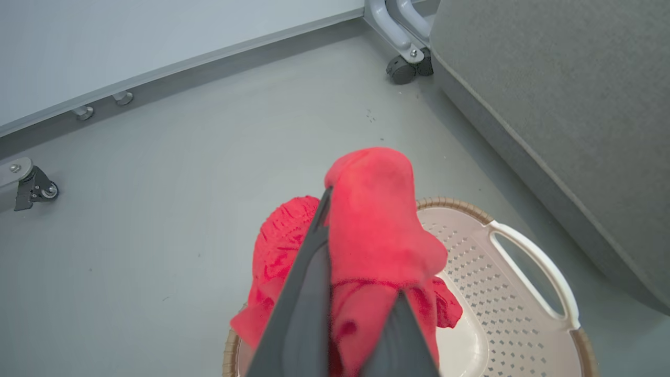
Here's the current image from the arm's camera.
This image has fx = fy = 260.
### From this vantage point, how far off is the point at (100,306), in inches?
14.6 in.

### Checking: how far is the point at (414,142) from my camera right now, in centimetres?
Close to 50.5 cm.

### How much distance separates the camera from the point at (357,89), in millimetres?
I'd estimate 570 mm.

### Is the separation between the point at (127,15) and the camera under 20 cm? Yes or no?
No.

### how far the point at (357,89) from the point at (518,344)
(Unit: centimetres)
Close to 51.0 cm.

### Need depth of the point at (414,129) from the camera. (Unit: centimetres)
Roughly 52.0 cm from the viewpoint.

